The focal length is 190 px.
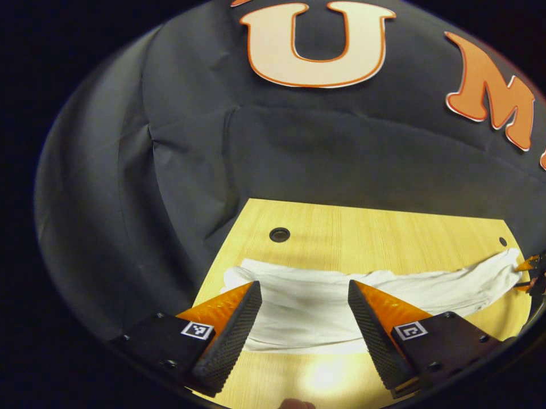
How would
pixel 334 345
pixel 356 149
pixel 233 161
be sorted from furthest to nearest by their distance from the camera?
pixel 233 161
pixel 356 149
pixel 334 345

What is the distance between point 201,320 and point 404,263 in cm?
45.8

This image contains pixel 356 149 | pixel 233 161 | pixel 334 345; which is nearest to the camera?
pixel 334 345

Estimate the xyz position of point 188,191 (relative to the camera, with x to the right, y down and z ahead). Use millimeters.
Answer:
(-250, -43, 494)

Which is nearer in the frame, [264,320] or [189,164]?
[264,320]

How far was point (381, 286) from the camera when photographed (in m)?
0.297

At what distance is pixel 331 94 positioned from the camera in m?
0.292

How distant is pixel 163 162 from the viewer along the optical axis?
0.434 meters

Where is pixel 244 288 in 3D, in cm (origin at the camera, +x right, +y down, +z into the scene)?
(-2.5, 7.5, 12.9)

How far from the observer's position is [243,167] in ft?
1.636

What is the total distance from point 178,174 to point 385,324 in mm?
546

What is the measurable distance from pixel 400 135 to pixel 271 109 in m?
0.298

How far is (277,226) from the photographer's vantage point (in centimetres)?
50.3

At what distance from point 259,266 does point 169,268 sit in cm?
35.9

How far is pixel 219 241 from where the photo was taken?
1.901 ft

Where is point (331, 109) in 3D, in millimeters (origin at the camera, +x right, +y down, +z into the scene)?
(114, -228, 320)

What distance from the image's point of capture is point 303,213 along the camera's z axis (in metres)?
0.531

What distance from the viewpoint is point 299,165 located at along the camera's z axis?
1.486 feet

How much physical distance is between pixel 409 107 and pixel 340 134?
0.581ft

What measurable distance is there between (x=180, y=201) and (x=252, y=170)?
242 mm

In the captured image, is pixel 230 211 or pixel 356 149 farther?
pixel 230 211

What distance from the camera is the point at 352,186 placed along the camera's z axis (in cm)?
45.5

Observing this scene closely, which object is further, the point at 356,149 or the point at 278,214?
the point at 278,214
